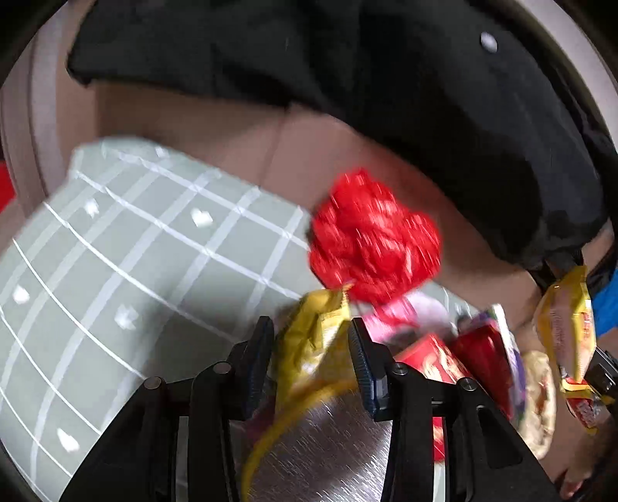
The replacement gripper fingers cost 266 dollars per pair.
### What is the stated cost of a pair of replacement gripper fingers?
266 dollars

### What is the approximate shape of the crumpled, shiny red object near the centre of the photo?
The object is roughly round, like a ball.

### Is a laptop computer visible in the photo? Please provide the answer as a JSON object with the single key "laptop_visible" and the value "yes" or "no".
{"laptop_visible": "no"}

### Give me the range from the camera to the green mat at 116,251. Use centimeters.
14.3 cm

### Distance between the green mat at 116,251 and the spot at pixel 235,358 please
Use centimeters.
14.7 cm

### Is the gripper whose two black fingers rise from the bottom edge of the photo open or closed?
It is open.

